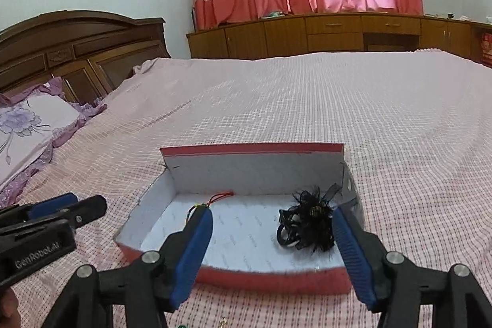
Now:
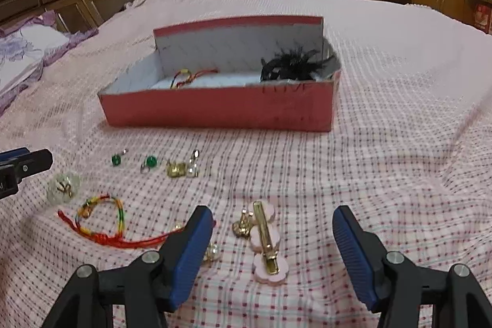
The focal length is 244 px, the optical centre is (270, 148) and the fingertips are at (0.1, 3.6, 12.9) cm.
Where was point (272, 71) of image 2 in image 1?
[291, 222]
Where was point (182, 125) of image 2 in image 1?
[206, 283]
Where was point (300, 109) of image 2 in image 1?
[321, 283]
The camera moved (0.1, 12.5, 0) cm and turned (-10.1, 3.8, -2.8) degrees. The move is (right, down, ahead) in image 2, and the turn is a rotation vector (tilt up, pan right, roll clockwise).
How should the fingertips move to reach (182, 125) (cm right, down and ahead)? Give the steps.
Same point in image 1: (206, 283)
Lens distortion: too large to triangulate
Estimated depth ≈ 24.3 cm
Right of the camera ≈ -9.2 cm
Down from the camera ≈ -2.3 cm
From the fingertips = (right, down, depth) - fingertips = (-9.2, -2.3, 24.3) - (0.1, 3.6, 12.9) = (-9.3, -5.9, 11.4) cm
Would closing now pinch that exact spot? no
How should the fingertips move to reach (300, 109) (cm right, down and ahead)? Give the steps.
Same point in image 1: (321, 283)
Lens distortion: too large to triangulate
Estimated depth ≈ 21.6 cm
Right of the camera = (x - centre x) * depth / focal length = (300 - 270) * 21.6 / 244 = 2.7 cm
Down from the camera = (y - centre y) * depth / focal length = (109 - 148) * 21.6 / 244 = -3.5 cm
From the fingertips = (right, down, depth) - fingertips = (2.7, -3.5, 21.6) - (0.1, 3.6, 12.9) = (2.6, -7.1, 8.7) cm
Would closing now pinch that exact spot? no
